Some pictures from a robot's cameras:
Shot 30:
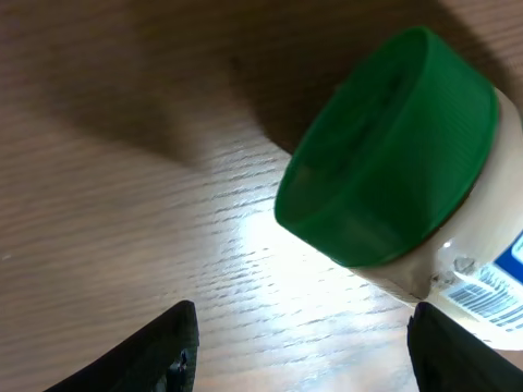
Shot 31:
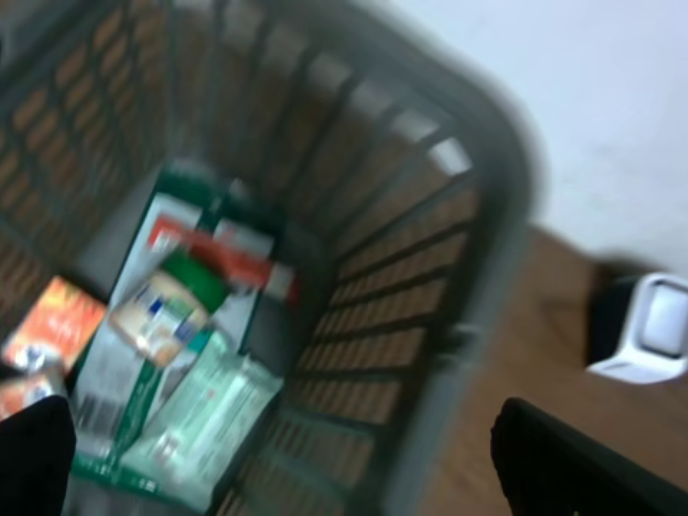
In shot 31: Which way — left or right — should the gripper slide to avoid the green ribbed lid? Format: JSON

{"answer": "right"}

